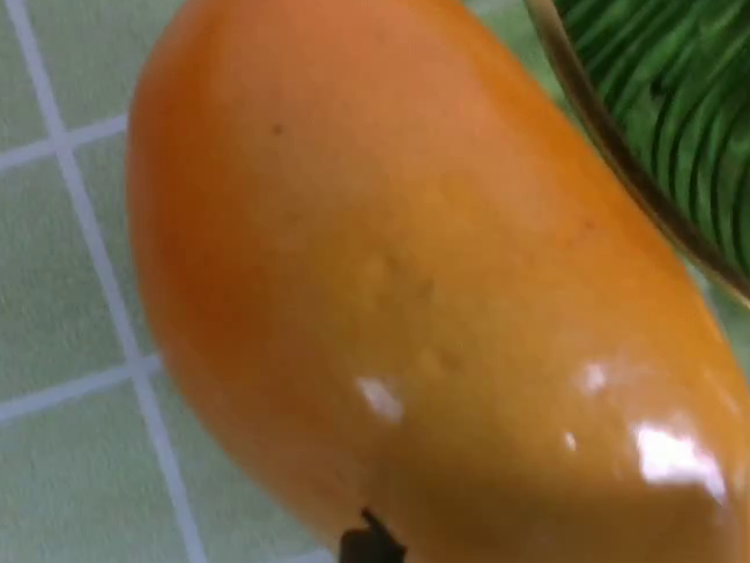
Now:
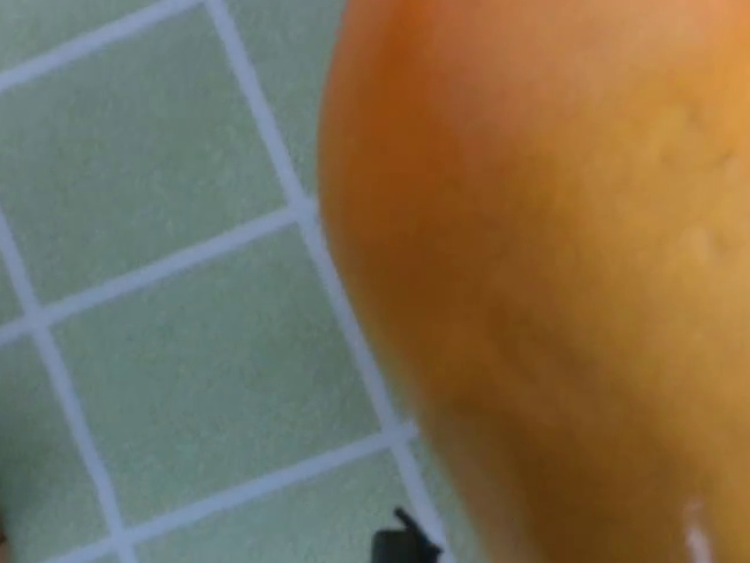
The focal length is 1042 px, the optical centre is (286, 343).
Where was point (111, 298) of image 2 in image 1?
out of view
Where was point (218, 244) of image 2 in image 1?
out of view
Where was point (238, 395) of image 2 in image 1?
out of view
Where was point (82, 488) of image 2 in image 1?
out of view
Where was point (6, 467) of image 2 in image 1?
out of view
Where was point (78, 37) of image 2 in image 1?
out of view
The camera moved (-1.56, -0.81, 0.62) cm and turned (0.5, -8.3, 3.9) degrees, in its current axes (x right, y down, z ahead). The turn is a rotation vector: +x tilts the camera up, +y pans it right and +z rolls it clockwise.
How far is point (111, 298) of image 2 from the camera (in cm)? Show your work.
Same point in image 1: out of view, so can't triangulate
Estimated depth: about 17.0 cm
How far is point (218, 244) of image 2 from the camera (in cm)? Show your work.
Same point in image 1: out of view, so can't triangulate
Estimated depth: about 16.8 cm
